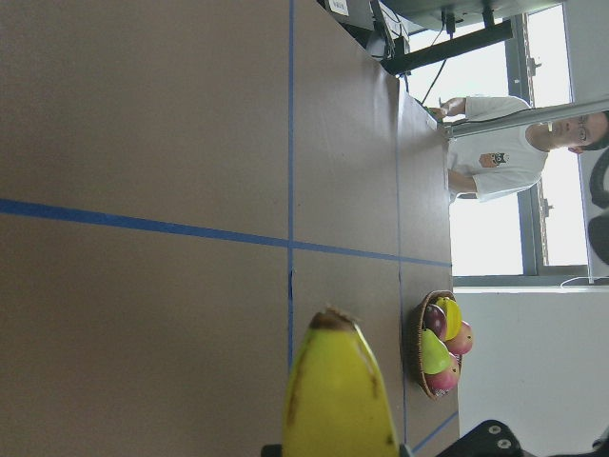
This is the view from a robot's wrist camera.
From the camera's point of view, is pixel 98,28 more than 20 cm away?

yes

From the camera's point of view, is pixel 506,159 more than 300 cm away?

no

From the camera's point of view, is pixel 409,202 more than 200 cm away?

no

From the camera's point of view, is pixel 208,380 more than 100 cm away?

no

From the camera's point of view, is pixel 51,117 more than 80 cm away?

no

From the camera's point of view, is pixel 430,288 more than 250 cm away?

no

